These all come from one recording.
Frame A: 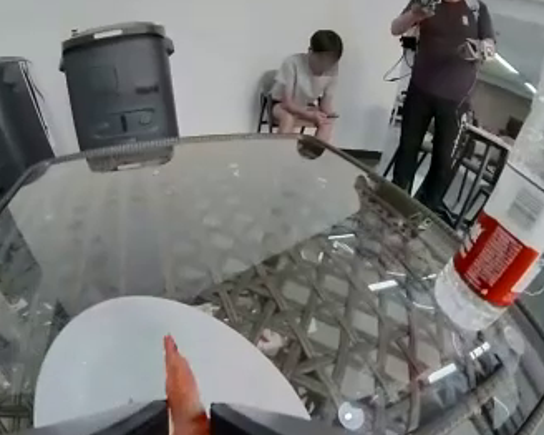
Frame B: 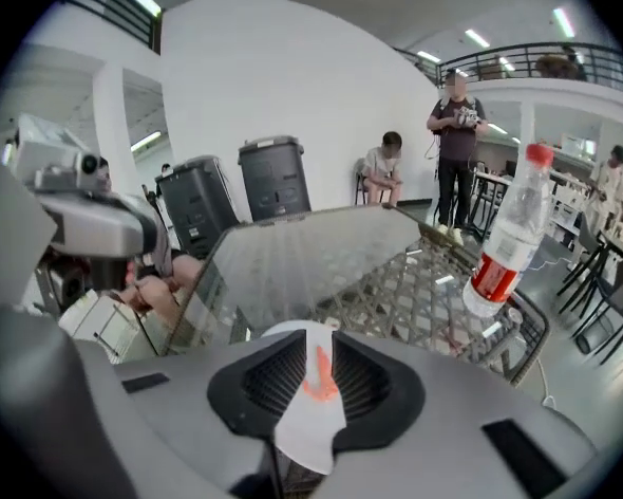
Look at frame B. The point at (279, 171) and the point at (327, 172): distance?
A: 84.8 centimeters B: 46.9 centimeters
A
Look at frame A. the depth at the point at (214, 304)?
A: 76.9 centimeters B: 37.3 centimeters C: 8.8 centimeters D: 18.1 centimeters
D
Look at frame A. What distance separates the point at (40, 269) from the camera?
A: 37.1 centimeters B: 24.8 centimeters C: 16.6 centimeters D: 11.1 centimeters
C
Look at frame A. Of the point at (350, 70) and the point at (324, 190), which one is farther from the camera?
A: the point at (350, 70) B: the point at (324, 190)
A
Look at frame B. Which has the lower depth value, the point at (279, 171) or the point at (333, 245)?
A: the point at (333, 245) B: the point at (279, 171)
A
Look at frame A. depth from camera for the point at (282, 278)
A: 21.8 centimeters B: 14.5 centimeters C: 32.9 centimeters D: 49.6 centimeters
A
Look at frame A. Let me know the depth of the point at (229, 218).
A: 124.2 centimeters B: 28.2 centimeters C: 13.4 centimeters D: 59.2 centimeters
B
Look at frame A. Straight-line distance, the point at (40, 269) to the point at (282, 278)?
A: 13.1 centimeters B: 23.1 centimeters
B
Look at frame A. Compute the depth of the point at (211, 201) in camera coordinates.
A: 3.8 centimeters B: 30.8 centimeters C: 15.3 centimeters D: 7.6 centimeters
B
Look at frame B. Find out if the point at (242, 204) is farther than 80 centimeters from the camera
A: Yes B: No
A
